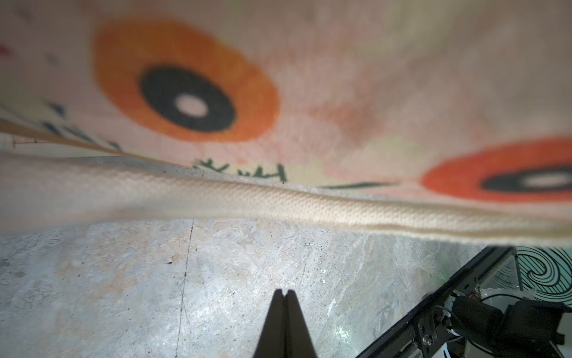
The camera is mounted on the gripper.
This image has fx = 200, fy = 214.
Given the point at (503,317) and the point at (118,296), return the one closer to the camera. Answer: the point at (118,296)
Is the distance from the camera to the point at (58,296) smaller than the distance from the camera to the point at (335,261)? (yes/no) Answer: yes
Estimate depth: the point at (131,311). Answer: 7.5in
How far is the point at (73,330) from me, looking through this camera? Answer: 6.8in
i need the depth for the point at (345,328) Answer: 11.3in
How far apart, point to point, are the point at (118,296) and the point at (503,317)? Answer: 21.0in
